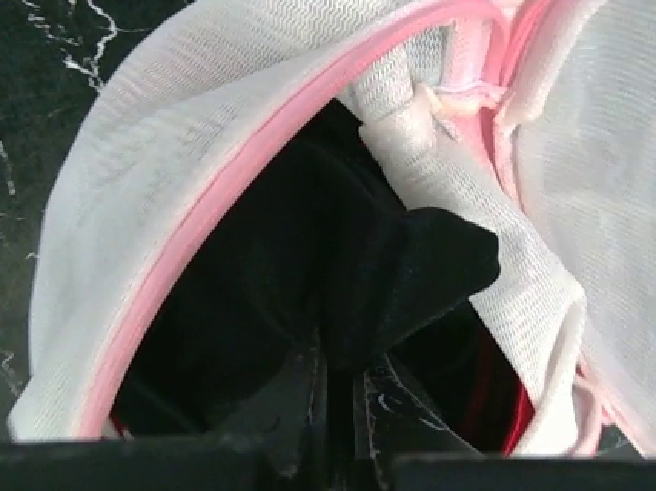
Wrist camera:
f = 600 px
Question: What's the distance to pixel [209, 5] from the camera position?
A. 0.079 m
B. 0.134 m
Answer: B.

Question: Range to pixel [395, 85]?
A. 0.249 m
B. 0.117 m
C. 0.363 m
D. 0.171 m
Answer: B.

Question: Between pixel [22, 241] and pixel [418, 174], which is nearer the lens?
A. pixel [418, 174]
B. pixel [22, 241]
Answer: A.

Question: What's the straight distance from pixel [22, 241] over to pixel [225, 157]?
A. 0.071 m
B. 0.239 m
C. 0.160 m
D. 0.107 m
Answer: C.

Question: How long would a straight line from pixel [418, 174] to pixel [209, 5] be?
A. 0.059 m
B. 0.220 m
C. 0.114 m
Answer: A.

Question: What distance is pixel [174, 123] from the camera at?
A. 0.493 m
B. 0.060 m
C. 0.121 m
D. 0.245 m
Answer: C.

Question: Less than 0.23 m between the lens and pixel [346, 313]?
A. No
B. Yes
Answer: B.

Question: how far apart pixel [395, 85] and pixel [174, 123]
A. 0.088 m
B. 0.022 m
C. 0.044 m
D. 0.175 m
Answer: C.

